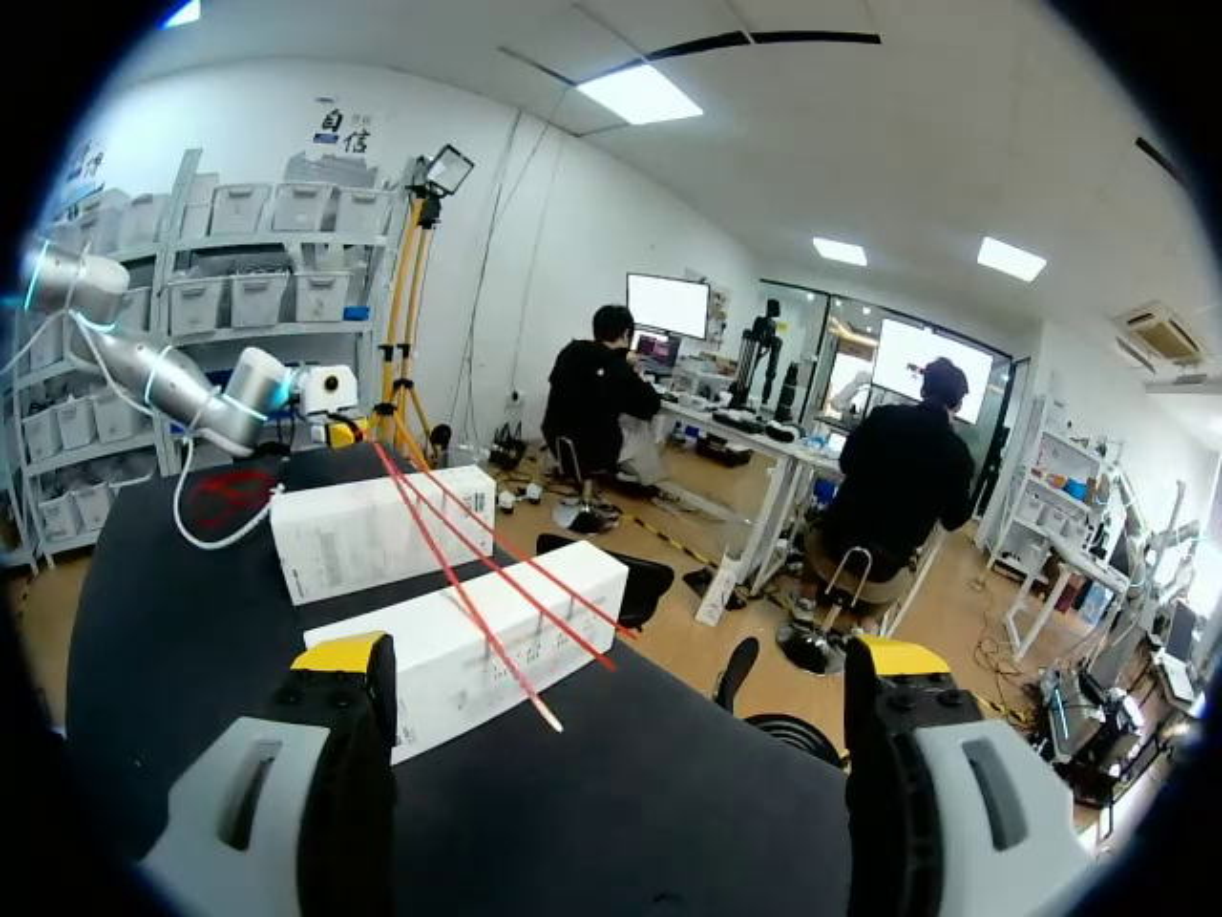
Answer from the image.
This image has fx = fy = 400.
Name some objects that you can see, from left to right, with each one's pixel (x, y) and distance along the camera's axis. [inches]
1. white storage bin: [319, 295], 50.3 in
2. white cardboard box: [356, 535], 14.1 in
3. white storage bin: [359, 211], 50.9 in
4. white cardboard box: [451, 681], 9.3 in
5. computer monitor: [674, 306], 93.4 in

